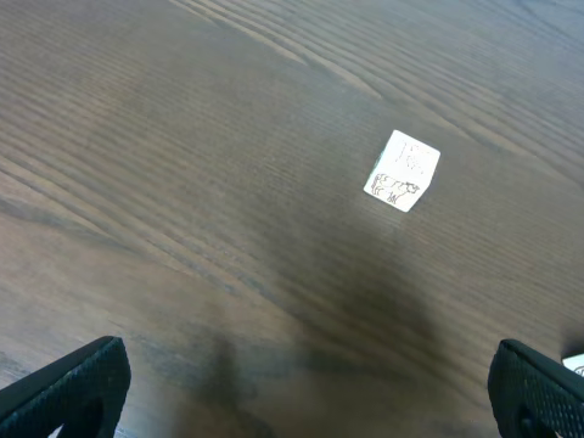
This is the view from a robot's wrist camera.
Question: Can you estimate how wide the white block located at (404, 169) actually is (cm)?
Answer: about 3.1cm

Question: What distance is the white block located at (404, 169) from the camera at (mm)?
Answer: about 218mm

